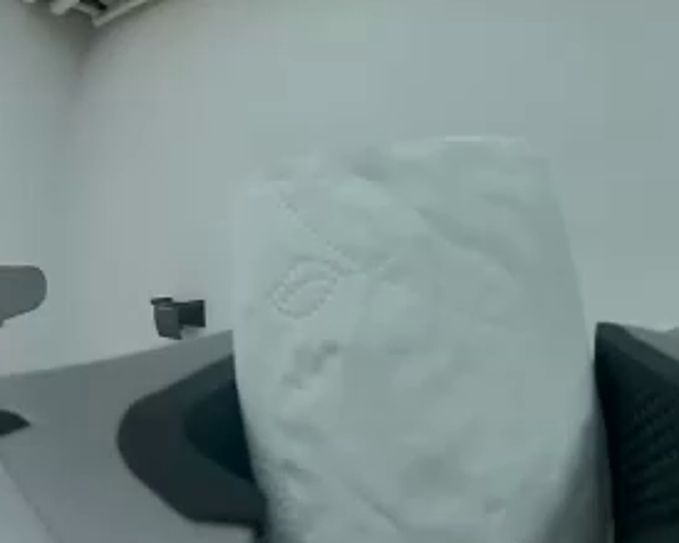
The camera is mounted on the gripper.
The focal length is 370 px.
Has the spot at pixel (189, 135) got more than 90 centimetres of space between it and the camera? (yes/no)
yes
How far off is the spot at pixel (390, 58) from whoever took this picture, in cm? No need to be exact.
about 104 centimetres
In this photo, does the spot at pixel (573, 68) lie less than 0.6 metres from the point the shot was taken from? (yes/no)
no
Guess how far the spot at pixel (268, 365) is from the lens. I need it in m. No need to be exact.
about 0.08 metres
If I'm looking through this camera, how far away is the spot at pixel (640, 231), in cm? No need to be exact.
about 78 centimetres
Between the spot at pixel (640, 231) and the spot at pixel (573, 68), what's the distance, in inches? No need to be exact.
about 20 inches
